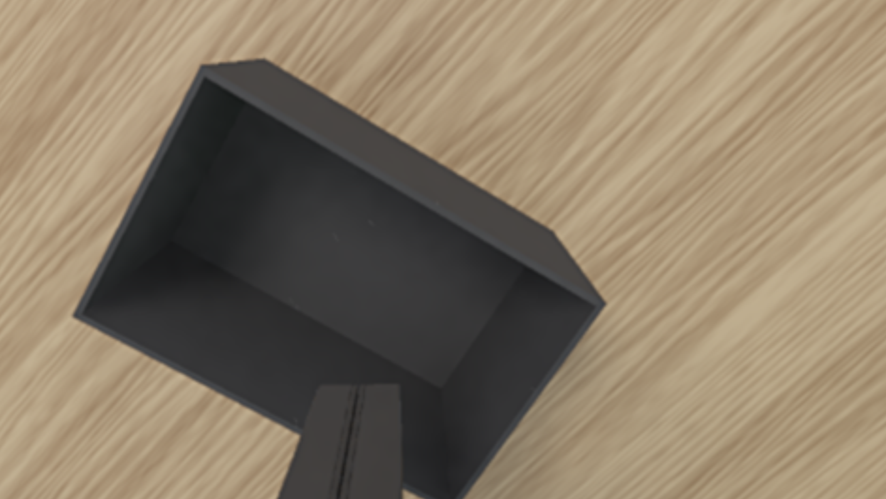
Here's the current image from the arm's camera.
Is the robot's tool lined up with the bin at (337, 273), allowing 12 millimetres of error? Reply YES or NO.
NO
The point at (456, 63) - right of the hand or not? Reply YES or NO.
YES
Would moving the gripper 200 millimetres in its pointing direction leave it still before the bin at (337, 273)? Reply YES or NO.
NO
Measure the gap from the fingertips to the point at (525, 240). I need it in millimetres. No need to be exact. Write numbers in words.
eighty-three millimetres
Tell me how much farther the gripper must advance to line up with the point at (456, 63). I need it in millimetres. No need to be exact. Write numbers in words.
one hundred thirteen millimetres
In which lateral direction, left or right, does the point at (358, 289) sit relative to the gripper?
left
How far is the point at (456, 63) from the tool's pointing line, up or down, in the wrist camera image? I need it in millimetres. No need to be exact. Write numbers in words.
eighty-two millimetres up
